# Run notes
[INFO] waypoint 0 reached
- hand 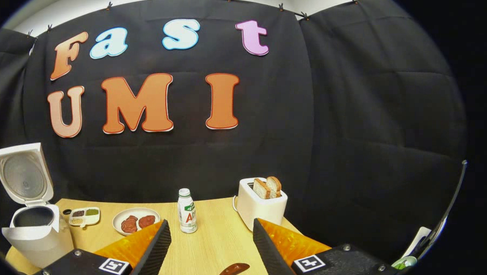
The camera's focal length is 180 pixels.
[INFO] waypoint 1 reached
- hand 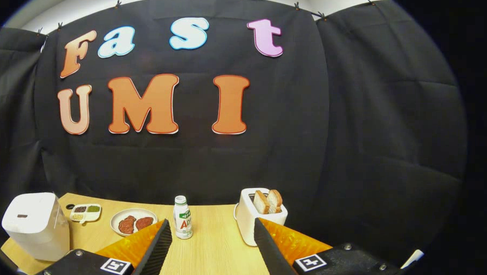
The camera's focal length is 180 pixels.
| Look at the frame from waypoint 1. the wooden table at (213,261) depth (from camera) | 38 cm |
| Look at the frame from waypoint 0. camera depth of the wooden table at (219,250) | 41 cm |
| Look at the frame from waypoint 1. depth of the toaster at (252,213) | 45 cm |
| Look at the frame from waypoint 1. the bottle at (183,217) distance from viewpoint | 45 cm |
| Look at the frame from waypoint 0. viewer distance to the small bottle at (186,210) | 47 cm |
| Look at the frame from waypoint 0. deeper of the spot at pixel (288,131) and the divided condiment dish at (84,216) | the spot at pixel (288,131) |
